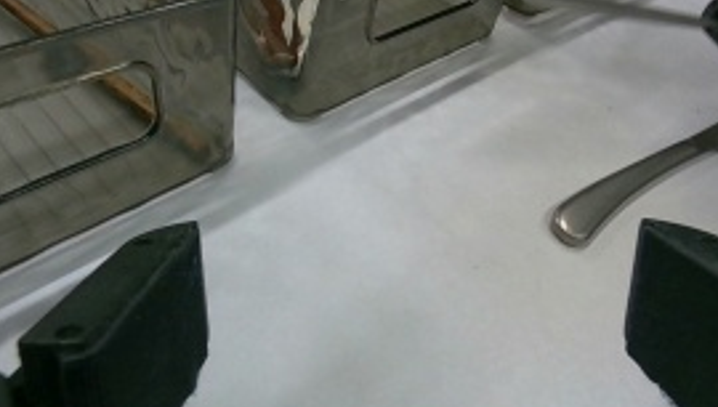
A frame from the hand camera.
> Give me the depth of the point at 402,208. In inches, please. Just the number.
9.3
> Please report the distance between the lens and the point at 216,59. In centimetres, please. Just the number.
19.3
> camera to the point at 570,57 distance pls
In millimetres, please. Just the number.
340
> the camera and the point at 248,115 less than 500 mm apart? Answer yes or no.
Yes
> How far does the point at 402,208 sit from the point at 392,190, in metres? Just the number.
0.010
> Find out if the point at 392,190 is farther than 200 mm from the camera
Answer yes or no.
Yes
